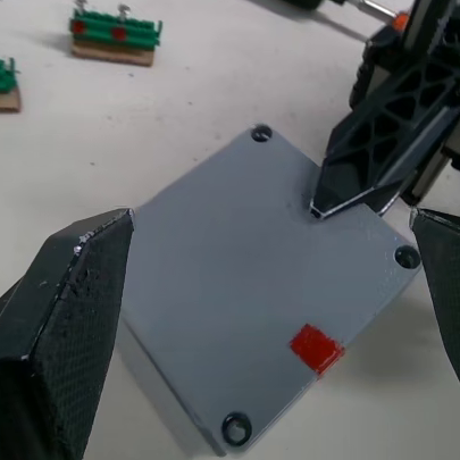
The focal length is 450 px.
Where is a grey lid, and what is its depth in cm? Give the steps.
Location: (253, 278)
Edge pixels: (157, 194), (299, 332)
Size in pixels = sqrt((299 - 157)^2 + (332 - 194)^2) = 198 px
Real size ≈ 5.8 cm
Distance = focal length * real size / size in pixels = 450 * 5.8 / 198 = 13.2 cm
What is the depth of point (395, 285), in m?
0.13
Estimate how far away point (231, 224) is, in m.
0.14
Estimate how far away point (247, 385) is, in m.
0.11
